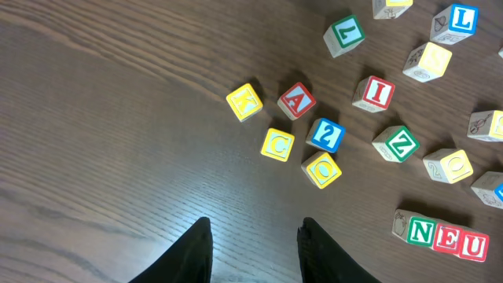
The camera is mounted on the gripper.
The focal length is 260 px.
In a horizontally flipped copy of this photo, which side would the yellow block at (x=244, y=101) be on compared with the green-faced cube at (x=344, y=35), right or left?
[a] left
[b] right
b
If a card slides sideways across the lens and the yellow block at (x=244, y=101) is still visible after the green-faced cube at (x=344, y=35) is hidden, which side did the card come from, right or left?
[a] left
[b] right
b
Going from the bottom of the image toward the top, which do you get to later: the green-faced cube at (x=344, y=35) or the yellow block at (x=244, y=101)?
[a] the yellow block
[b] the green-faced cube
b
